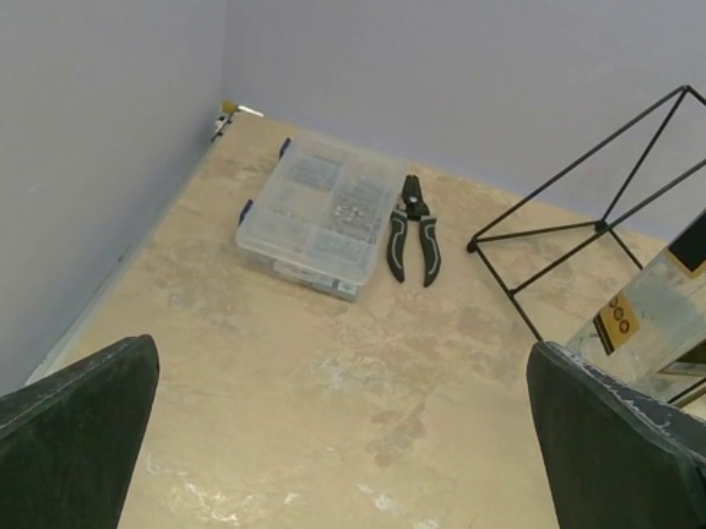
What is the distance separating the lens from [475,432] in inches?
21.77

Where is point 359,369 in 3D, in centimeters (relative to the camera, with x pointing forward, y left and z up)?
(57.5, -0.6, -9.6)

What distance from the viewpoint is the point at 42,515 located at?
0.325 ft

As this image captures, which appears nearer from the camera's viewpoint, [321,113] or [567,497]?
[567,497]

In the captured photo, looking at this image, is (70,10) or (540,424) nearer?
(540,424)

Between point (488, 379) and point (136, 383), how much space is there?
1.629 feet

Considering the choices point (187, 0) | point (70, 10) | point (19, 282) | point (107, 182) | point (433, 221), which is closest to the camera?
point (70, 10)

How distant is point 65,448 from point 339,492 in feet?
1.371

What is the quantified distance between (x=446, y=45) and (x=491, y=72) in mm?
61

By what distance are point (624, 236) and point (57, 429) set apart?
0.790 metres

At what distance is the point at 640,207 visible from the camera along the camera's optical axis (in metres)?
0.737

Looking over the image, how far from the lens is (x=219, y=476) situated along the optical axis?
1.597 ft

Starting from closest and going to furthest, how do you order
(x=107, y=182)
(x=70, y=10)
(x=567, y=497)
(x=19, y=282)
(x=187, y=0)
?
(x=567, y=497) → (x=70, y=10) → (x=19, y=282) → (x=107, y=182) → (x=187, y=0)

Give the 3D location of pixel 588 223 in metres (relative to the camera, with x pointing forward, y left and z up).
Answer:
(0.782, -0.299, 0.052)

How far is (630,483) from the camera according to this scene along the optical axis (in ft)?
0.298

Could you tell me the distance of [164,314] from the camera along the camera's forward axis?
577 mm

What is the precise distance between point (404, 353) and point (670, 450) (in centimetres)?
51.9

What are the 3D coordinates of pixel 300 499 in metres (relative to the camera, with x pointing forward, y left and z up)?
(0.486, 0.040, -0.181)

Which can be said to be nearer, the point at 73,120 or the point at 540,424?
the point at 540,424

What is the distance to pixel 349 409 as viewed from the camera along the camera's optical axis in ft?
1.788

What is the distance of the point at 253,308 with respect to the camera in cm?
60.1

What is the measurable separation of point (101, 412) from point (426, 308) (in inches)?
21.08

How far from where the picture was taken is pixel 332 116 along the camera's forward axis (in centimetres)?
80.4
